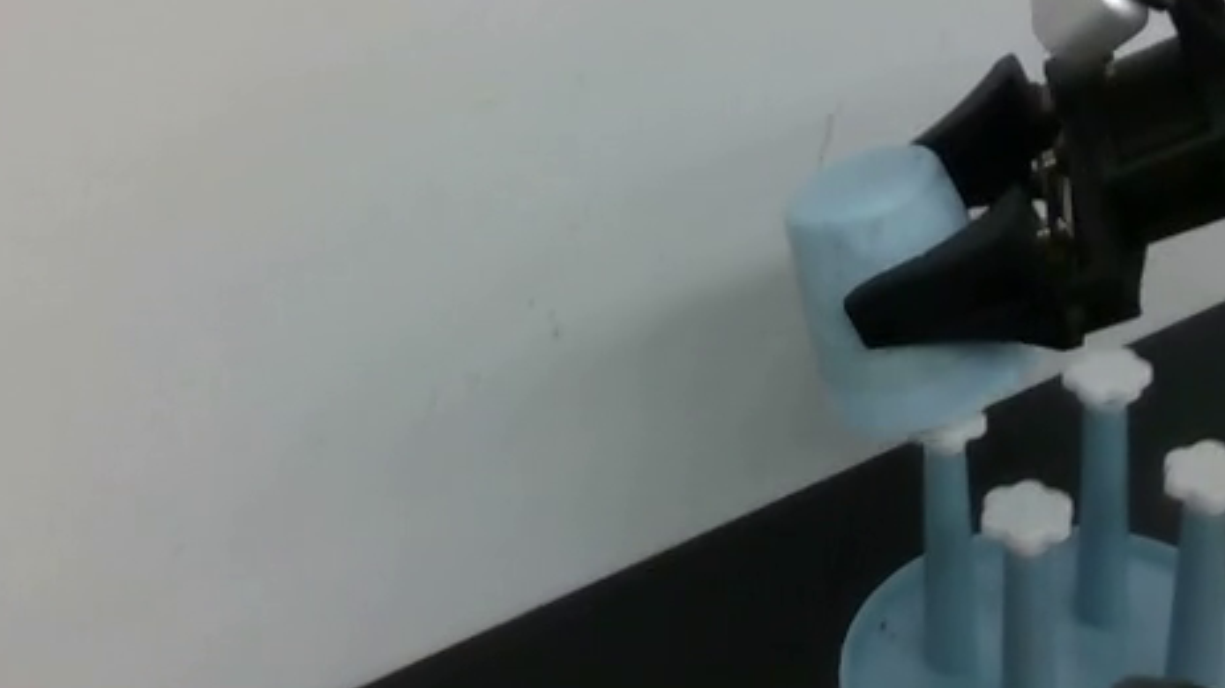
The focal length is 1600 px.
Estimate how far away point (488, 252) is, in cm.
65.3
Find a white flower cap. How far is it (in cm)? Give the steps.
Position in the image: (1027, 514)
Opposite edges: (982, 517), (1070, 517)
Size in the image = 1070 - 982 = 88 px
Physical size ≈ 3.1 cm
Depth = focal length × physical size / size in the image = 1600 × 3.1 / 88 = 56.4 cm
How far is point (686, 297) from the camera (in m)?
0.719
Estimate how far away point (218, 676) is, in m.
0.678
